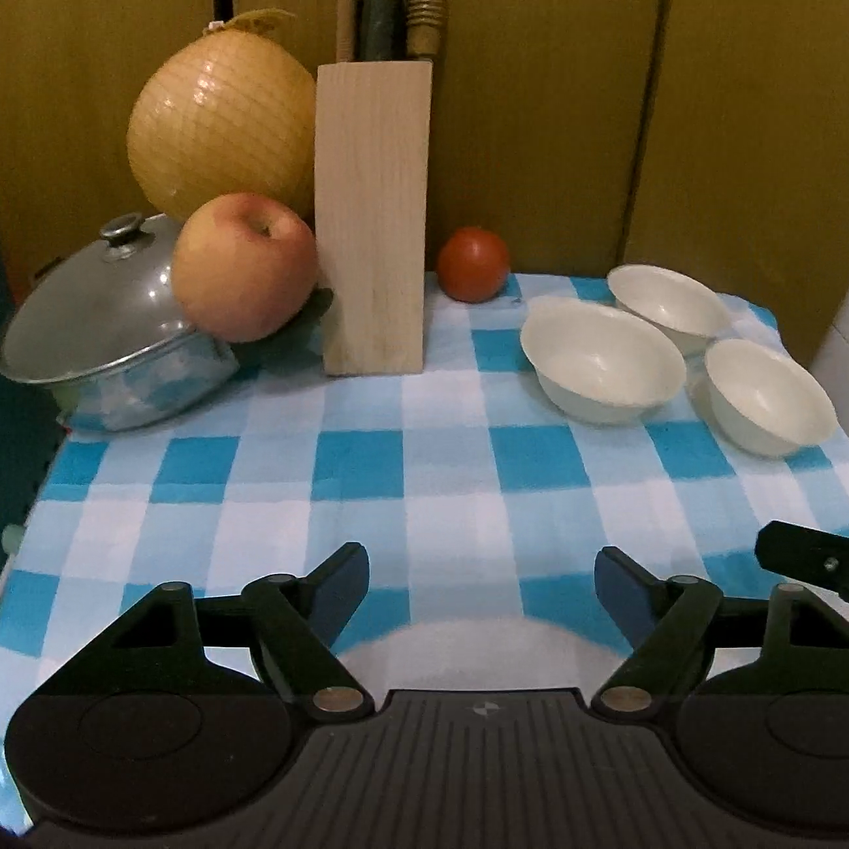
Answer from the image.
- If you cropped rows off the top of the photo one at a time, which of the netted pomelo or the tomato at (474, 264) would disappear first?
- The netted pomelo.
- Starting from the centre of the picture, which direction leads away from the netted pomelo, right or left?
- Right.
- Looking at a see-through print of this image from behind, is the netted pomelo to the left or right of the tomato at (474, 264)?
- Right.
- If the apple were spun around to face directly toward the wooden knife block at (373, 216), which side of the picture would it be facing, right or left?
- Right.
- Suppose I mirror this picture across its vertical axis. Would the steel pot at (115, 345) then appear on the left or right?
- Right.
